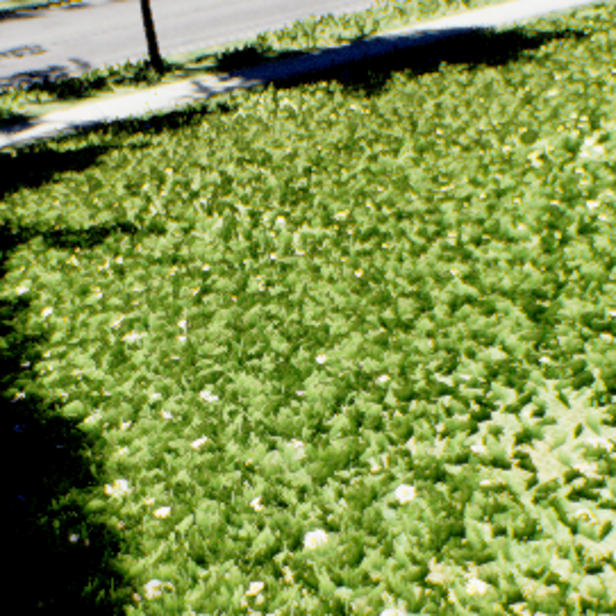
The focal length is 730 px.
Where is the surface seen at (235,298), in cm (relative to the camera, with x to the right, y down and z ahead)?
(-48, -4, 464)

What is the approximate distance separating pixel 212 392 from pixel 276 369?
14.1 inches

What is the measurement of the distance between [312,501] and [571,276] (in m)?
2.27

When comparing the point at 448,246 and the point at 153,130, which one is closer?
the point at 448,246

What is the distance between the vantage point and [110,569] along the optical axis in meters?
2.62

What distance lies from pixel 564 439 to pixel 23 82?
43.8ft

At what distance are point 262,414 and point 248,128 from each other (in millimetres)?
6714

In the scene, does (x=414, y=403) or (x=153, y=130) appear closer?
(x=414, y=403)

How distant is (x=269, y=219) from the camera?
607cm

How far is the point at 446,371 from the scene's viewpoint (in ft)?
11.9

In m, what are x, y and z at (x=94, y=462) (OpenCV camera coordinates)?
(-0.99, 0.72, 3.21)

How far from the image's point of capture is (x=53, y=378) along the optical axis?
4030 millimetres

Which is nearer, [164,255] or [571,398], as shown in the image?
[571,398]

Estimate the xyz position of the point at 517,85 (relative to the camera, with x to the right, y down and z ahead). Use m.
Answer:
(2.42, -2.57, 9.34)

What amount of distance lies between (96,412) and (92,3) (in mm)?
19429

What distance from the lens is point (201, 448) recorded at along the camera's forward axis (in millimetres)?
3219

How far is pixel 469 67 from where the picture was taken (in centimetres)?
1065

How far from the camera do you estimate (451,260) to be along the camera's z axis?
4.73 meters

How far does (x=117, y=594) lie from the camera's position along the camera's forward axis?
8.02ft

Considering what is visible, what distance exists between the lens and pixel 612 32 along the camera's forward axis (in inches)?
445

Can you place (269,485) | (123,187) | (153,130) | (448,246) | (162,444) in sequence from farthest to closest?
1. (153,130)
2. (123,187)
3. (448,246)
4. (162,444)
5. (269,485)

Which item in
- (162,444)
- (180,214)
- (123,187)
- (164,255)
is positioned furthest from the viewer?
(123,187)

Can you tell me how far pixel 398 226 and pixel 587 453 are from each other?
2.70 metres
